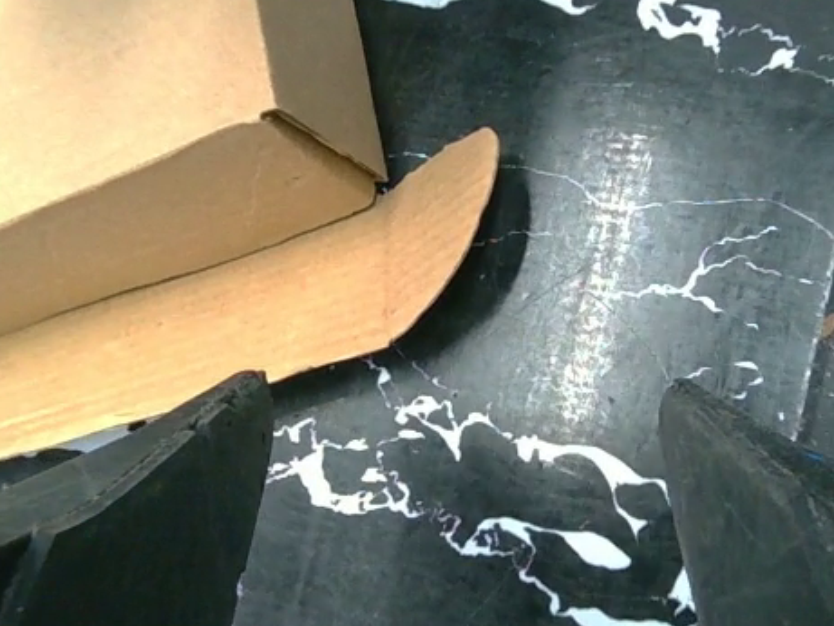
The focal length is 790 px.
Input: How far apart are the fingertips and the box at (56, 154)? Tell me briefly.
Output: From the fingertips, the distance to the box at (56, 154) comes to 0.106 m.
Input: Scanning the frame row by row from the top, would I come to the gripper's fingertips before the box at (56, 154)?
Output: No.
